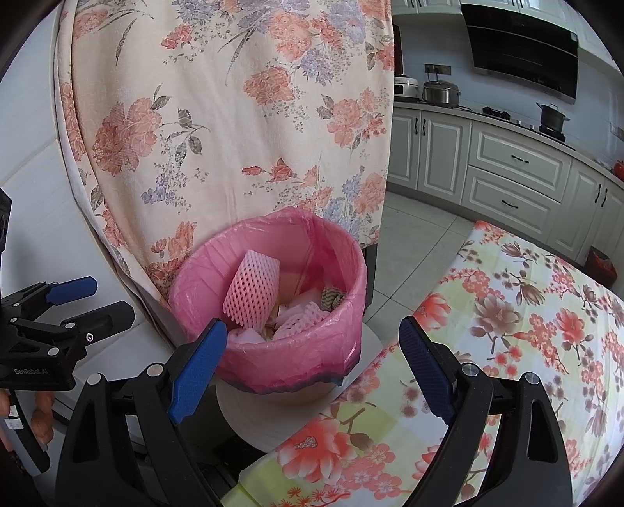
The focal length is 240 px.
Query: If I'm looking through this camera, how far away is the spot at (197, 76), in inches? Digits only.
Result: 9.4
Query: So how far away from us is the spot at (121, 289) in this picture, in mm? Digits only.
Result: 265
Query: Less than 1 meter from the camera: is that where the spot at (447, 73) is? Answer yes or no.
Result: No
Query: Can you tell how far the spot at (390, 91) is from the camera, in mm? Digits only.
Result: 486
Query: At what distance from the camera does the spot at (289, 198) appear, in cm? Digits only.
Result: 44.0
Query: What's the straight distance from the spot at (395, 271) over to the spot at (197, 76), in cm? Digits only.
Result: 119.2
